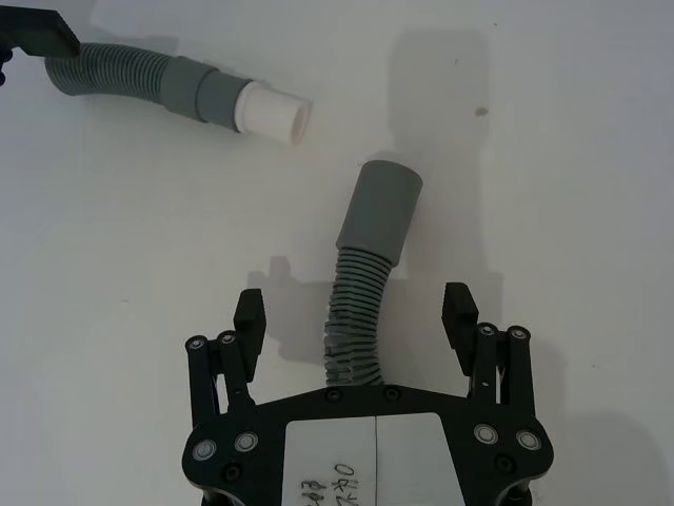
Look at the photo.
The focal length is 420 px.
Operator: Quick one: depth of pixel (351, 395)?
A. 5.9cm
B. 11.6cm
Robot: B. 11.6cm
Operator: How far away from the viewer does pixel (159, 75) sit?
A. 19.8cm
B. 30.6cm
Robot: A. 19.8cm
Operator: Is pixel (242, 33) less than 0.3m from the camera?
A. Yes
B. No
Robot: A. Yes
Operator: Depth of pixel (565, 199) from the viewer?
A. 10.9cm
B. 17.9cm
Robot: B. 17.9cm
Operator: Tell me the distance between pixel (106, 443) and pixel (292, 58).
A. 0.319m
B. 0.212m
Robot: B. 0.212m
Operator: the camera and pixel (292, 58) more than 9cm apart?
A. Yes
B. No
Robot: A. Yes
